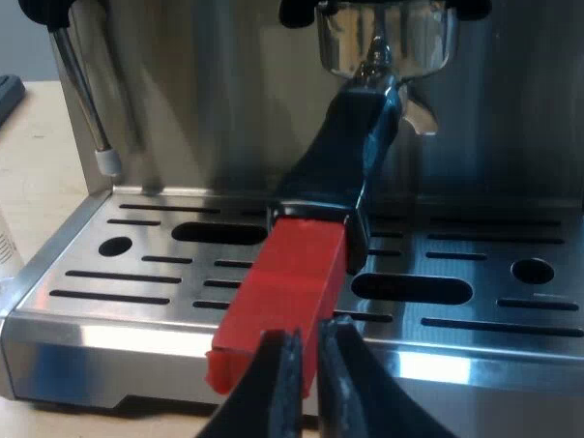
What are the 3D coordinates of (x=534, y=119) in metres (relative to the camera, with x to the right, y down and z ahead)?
(0.122, -0.050, 0.300)

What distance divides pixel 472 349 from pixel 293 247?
13.3cm

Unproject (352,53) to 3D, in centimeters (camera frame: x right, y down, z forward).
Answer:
(2.4, -6.5, 23.3)

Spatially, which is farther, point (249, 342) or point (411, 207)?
point (411, 207)

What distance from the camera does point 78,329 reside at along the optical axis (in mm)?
286

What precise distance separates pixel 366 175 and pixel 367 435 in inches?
3.99

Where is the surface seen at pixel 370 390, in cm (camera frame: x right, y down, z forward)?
(1.1, 2.4, 8.3)

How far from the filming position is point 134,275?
0.313 meters

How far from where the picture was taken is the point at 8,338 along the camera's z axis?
291mm

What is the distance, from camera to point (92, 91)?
1.137ft

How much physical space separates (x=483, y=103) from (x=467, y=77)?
1.6cm

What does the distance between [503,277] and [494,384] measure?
0.061 m

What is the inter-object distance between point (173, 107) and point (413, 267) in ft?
0.537

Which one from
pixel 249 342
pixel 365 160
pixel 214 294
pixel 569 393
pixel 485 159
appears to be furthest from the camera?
pixel 485 159

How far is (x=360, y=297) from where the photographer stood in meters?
0.288

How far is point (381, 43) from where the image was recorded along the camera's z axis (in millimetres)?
227

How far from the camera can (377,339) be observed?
0.839ft

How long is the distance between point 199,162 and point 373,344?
0.166m

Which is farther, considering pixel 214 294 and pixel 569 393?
pixel 214 294

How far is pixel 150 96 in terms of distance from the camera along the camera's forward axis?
1.124ft

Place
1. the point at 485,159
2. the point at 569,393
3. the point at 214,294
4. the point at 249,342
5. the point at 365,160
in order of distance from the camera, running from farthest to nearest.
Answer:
the point at 485,159
the point at 214,294
the point at 569,393
the point at 365,160
the point at 249,342

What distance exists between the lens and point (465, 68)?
0.293 metres

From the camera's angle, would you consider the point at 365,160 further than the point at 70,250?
No
